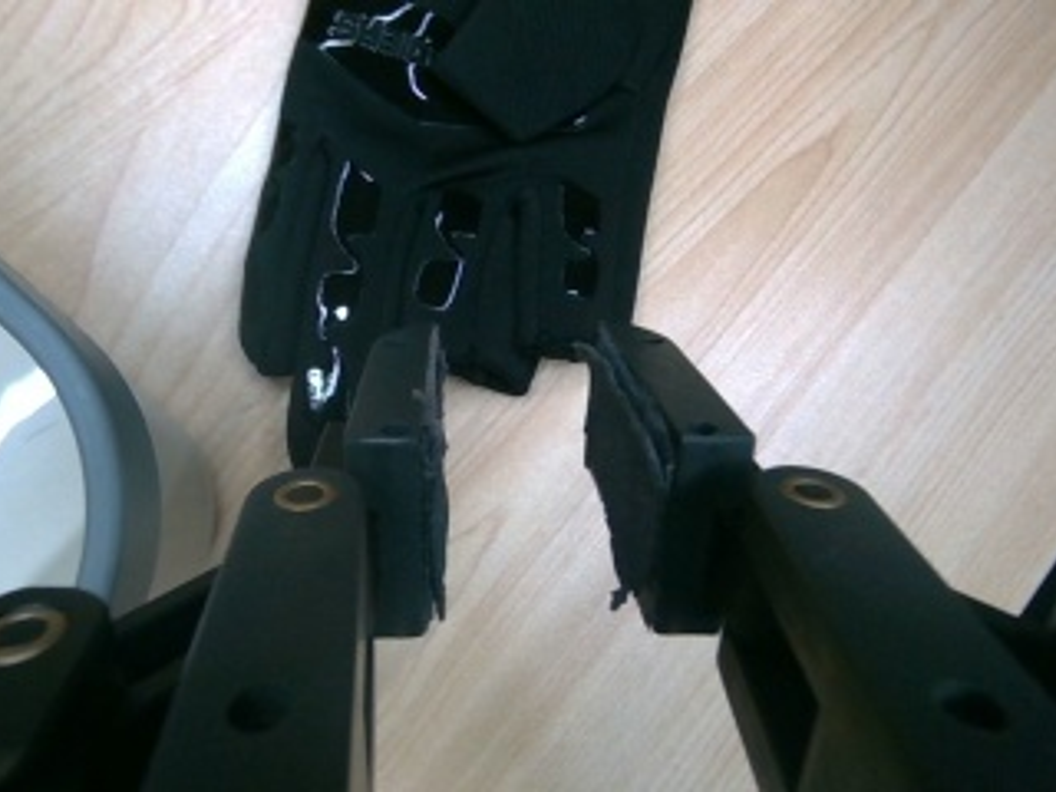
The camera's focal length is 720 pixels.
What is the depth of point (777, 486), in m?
0.08
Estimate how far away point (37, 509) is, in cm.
16.7
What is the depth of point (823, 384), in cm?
19.4
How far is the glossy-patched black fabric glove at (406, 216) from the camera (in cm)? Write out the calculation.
Real span ≈ 9.6 cm
Edge pixels: (262, 189), (638, 260)
Span in pixels = √((638 − 262)² + (260 − 189)²) = 383 px
Distance = focal length × real span ÷ span in pixels = 720 × 9.6 ÷ 383 = 18.0 cm
